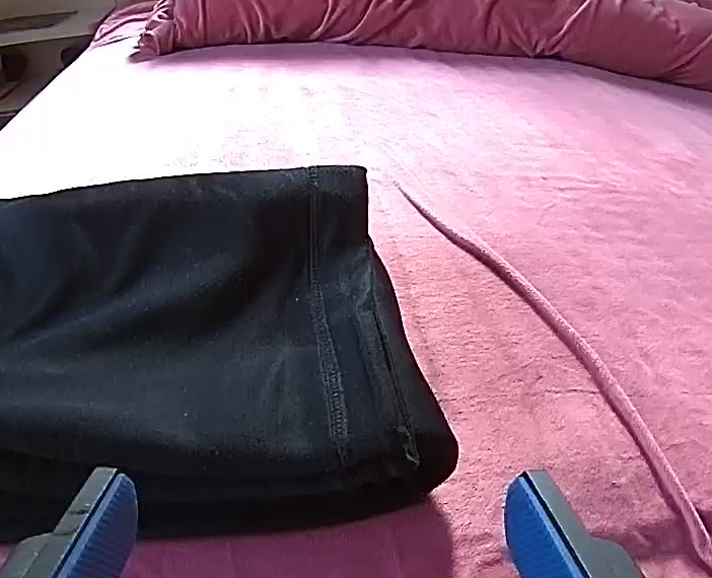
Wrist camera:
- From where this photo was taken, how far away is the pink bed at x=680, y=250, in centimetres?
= 50
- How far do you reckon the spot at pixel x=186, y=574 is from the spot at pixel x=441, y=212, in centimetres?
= 35
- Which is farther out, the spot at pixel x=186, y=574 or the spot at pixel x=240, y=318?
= spot at pixel x=240, y=318
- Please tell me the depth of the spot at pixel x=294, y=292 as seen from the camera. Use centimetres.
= 32
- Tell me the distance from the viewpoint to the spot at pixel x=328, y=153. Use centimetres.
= 61
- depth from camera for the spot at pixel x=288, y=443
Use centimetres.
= 23
